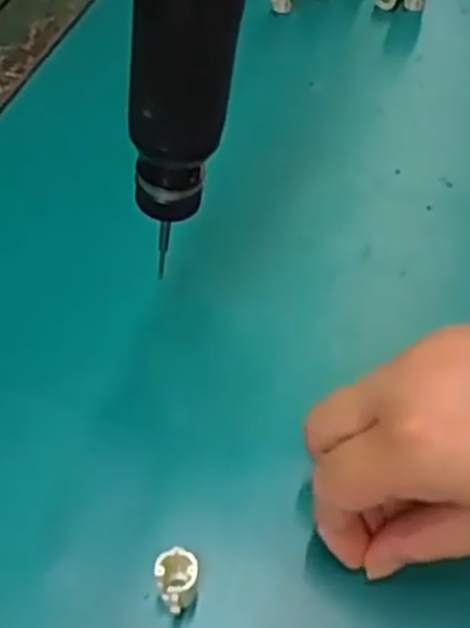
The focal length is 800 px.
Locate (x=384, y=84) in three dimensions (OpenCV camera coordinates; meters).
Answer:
(0.088, -0.135, 0.465)

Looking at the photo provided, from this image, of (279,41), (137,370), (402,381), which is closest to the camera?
(402,381)

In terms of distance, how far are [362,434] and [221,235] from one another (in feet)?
0.499

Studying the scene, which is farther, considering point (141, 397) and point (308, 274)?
point (308, 274)

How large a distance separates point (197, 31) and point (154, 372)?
15.3 cm

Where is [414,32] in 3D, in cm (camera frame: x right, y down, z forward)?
(11.5, -18.0, 50.1)

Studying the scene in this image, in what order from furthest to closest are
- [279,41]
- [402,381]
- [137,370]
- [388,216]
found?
[279,41] → [388,216] → [137,370] → [402,381]

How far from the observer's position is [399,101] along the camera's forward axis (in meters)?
0.452

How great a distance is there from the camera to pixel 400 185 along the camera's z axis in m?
0.409

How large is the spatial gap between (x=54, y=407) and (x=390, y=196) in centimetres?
19.6

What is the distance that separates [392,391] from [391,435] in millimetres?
15

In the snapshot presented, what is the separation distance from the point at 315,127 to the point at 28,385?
0.207 m

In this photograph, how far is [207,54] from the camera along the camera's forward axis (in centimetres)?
25.0

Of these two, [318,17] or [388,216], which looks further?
[318,17]

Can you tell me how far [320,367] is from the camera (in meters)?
0.358

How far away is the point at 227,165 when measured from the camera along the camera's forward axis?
1.324ft

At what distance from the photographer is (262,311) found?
1.199 feet

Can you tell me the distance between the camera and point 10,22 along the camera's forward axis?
1.618ft

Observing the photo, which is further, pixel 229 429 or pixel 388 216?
pixel 388 216

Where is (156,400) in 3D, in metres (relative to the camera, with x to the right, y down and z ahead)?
(-0.033, 0.037, 0.342)

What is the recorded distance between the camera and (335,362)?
0.360m

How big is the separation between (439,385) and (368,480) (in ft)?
0.124

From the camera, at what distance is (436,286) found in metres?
0.376
